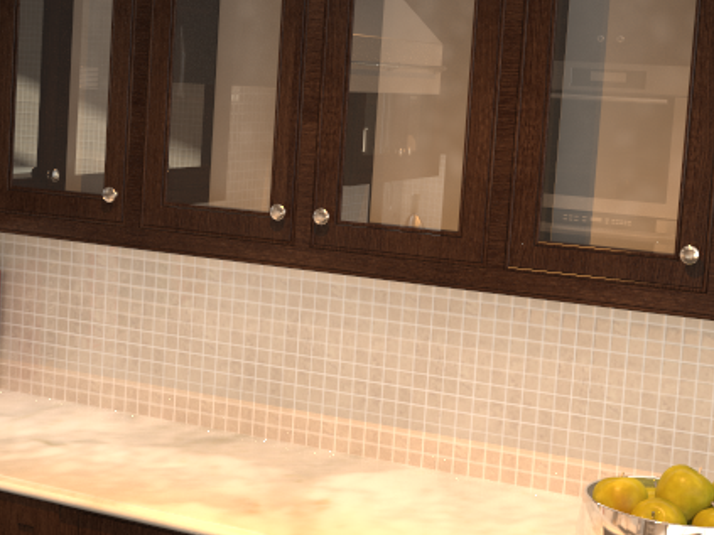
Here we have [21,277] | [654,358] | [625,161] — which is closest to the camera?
[625,161]

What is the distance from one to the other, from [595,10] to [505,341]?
2.45 feet

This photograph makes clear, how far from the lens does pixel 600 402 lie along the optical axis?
119 inches

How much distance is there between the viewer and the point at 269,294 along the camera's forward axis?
129 inches

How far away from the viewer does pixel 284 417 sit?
3.30m

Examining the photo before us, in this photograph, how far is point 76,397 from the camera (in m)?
3.51

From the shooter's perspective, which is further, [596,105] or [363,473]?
[363,473]

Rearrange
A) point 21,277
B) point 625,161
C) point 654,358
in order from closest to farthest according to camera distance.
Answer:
1. point 625,161
2. point 654,358
3. point 21,277

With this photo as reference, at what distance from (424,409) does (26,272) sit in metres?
1.04

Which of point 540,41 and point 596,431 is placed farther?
point 596,431

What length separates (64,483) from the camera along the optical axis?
2.85 metres

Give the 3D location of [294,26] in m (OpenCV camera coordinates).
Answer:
(-0.12, -0.47, 2.88)

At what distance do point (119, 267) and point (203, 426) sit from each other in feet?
1.37

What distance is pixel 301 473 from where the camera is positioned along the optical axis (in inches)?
121

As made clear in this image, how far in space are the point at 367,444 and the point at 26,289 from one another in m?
0.93

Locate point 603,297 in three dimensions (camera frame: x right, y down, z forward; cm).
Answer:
(43, 5, 270)

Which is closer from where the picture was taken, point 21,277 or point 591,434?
point 591,434

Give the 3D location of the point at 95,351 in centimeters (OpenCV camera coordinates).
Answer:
(-62, 20, 348)

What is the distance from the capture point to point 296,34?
288 cm

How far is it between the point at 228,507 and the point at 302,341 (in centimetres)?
57

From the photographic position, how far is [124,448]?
314 centimetres

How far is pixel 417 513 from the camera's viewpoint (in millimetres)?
2852

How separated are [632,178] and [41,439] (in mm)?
1354
